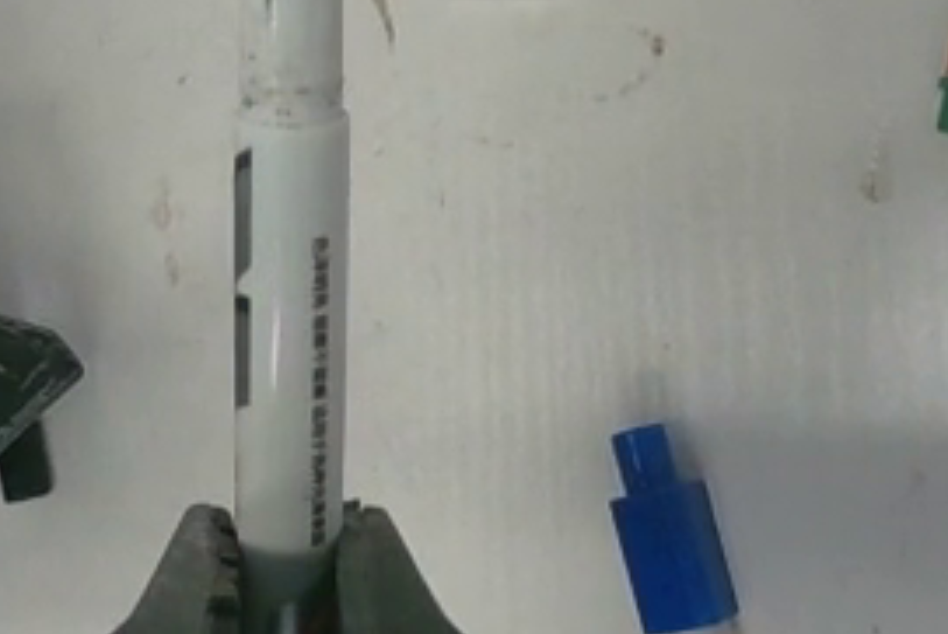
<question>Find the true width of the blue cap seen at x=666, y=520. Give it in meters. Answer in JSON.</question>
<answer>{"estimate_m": 0.014}</answer>
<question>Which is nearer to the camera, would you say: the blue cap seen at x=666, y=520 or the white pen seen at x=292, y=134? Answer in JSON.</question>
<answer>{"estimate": "white pen"}</answer>
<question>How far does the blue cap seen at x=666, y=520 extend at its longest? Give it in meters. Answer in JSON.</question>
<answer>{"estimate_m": 0.033}</answer>
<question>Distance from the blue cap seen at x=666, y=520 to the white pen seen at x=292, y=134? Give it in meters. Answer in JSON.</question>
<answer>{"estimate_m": 0.125}</answer>
